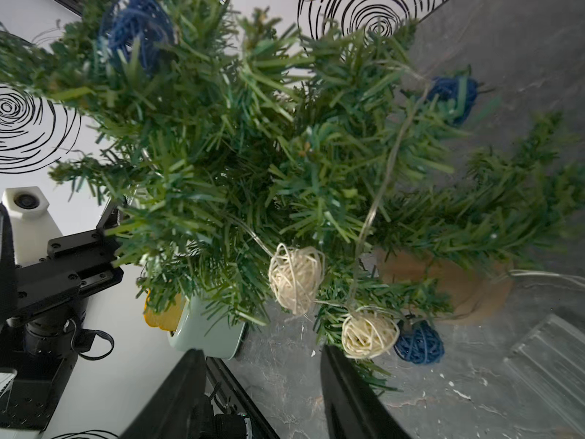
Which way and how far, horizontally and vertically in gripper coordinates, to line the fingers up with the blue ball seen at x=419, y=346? 9.7 cm to the right, 4.7 cm down
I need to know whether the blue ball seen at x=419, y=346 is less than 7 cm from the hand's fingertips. No
